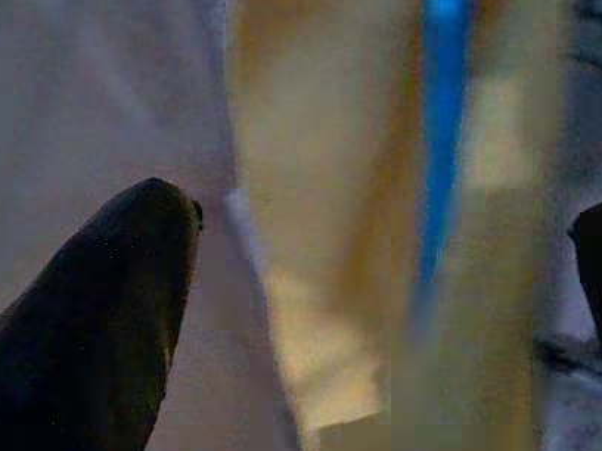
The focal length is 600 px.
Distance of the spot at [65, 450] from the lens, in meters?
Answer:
0.066 meters
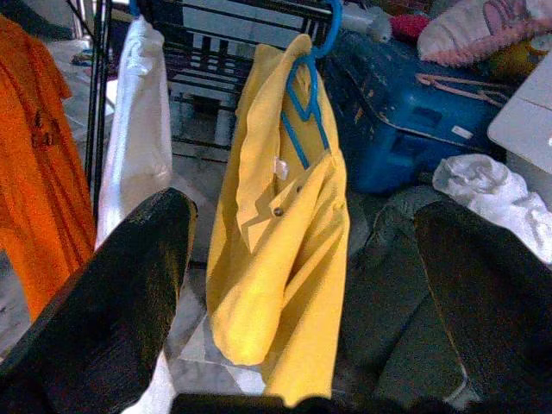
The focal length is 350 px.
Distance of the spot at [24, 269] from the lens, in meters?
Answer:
0.433 meters
